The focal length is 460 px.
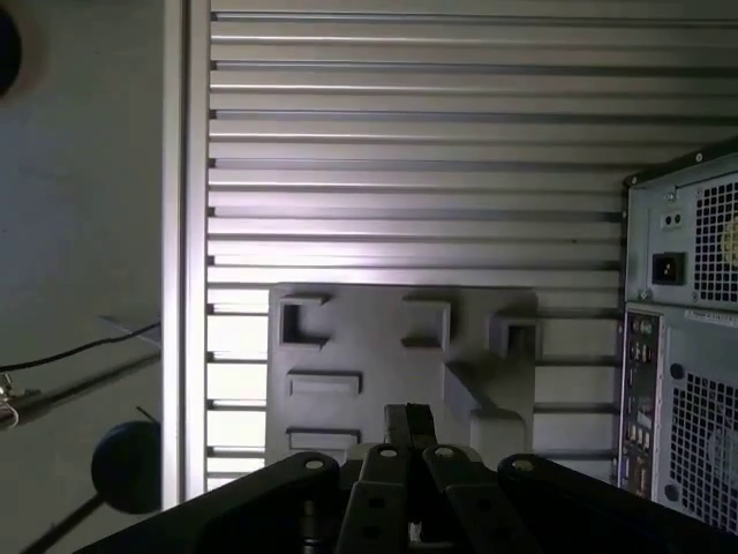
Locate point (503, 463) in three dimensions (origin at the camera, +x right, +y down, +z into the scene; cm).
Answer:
(3.3, 4.5, 11.2)

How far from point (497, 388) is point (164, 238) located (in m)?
0.298

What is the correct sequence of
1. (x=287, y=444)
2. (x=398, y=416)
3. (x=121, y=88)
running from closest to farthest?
(x=398, y=416)
(x=287, y=444)
(x=121, y=88)

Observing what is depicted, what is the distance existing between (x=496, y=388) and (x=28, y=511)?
1.394 metres

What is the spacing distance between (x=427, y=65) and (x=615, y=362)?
289 mm

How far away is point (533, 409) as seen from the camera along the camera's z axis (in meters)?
0.372

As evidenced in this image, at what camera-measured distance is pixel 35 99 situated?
3.792 ft

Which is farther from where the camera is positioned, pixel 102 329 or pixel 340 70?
pixel 102 329

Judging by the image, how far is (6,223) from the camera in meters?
1.163

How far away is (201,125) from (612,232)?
347 millimetres

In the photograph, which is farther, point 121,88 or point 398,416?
point 121,88

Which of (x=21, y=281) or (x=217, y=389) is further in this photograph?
(x=21, y=281)

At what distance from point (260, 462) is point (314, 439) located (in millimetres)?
54

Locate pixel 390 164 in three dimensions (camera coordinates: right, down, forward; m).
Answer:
(0.017, -0.095, 0.370)

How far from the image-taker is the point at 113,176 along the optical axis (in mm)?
1161

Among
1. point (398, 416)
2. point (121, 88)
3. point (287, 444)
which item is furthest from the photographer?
point (121, 88)

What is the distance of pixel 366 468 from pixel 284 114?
324 mm

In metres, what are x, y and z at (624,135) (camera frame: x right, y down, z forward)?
(0.207, -0.119, 0.367)

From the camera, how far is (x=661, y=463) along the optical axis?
0.312 meters

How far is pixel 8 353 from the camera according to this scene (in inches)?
46.26

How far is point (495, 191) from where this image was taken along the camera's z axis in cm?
37.0

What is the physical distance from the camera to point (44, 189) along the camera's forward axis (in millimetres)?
1161

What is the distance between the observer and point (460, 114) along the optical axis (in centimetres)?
36.8
